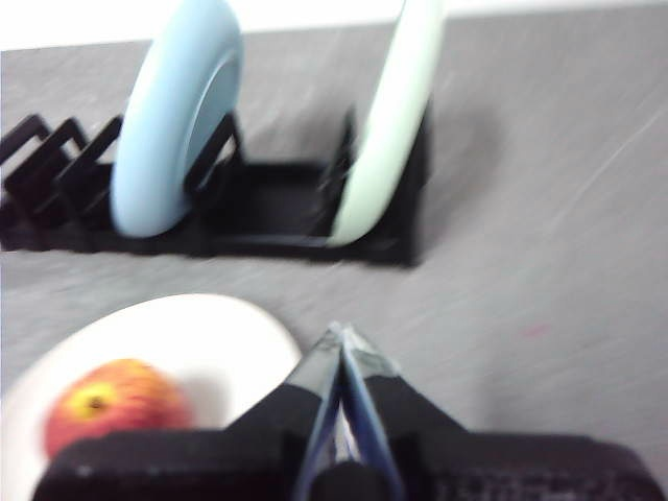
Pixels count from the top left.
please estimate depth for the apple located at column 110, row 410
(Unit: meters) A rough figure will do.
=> 0.24 meters
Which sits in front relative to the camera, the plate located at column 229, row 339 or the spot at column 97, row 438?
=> The spot at column 97, row 438
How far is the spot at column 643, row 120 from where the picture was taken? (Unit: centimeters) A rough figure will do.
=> 44 centimeters
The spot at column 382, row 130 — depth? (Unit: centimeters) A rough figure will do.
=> 25 centimeters
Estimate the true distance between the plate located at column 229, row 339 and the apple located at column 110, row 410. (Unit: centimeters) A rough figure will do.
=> 10 centimeters
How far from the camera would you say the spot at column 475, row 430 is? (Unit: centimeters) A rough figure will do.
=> 27 centimeters
